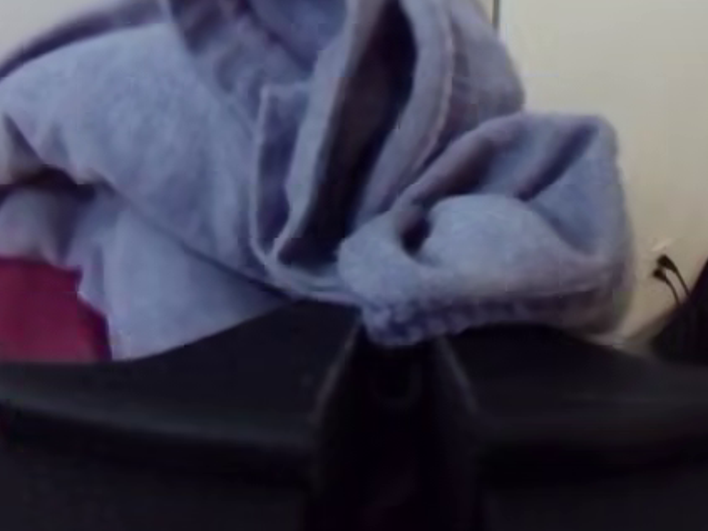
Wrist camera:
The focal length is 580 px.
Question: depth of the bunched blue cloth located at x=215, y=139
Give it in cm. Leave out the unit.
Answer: 10.8

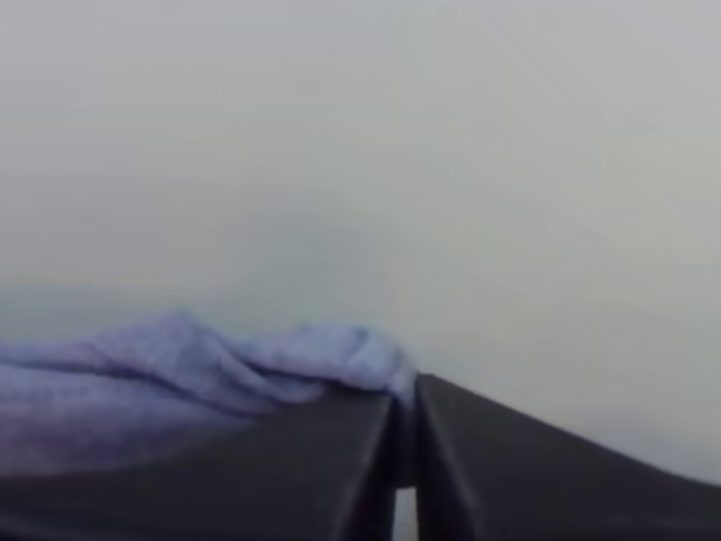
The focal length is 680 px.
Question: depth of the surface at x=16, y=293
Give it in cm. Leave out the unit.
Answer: 37.0

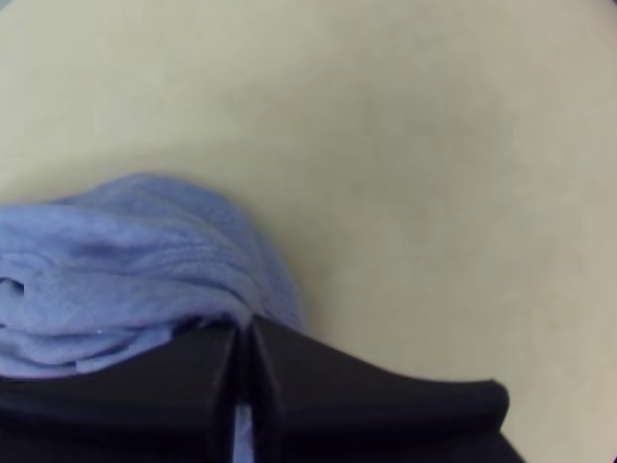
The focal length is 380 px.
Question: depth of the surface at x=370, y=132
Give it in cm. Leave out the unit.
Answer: 21.5

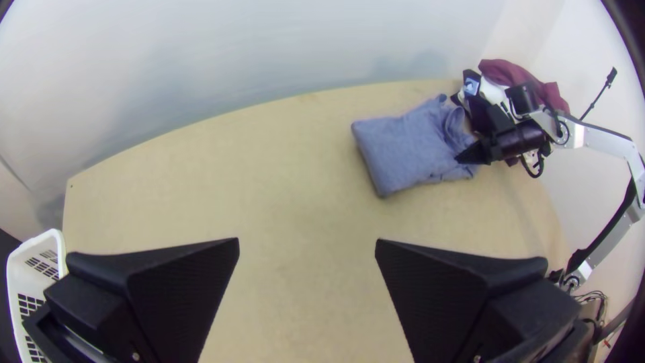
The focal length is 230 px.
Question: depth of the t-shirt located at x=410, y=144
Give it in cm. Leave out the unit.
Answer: 36.8

